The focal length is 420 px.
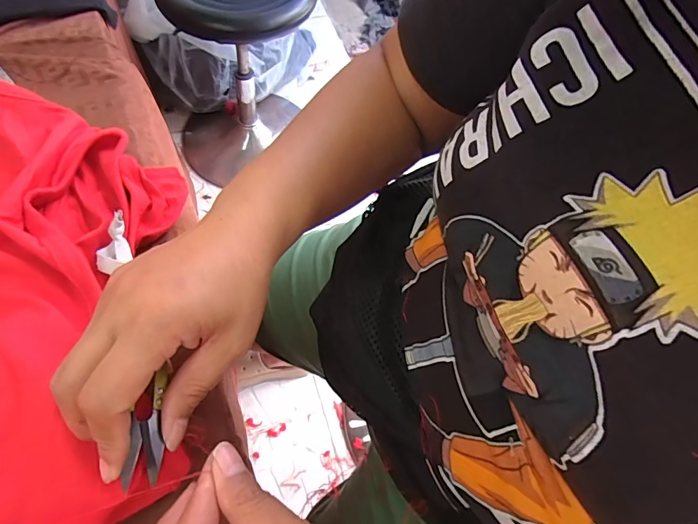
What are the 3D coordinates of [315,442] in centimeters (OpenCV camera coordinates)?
(-7.5, 37.3, 88.7)

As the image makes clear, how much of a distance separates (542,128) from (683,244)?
2.55 inches

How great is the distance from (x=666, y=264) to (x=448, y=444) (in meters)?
0.144

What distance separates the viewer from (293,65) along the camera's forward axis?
138.1 centimetres

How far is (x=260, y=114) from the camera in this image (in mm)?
1206

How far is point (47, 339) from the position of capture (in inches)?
9.14

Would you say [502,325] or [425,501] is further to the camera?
[425,501]

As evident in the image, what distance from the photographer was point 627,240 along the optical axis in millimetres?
165

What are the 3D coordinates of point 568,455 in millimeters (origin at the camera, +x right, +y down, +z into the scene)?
(86, 77, 183)

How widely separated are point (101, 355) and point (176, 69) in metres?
1.165

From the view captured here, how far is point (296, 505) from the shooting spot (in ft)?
2.741

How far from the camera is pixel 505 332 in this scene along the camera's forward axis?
0.653ft

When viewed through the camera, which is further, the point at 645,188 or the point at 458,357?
the point at 458,357

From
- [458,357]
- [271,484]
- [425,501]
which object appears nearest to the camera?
[458,357]

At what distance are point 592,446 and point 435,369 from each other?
9.0cm

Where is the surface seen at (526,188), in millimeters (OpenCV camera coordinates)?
(72, -31, 183)

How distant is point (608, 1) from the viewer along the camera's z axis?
162 millimetres

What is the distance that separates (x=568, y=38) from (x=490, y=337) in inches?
5.32

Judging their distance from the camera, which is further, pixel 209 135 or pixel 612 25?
pixel 209 135

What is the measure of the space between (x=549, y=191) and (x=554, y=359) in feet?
0.224

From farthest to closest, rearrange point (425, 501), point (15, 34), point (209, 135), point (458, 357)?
point (209, 135), point (15, 34), point (425, 501), point (458, 357)

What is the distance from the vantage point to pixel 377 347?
0.961 ft

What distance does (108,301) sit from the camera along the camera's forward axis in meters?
0.183
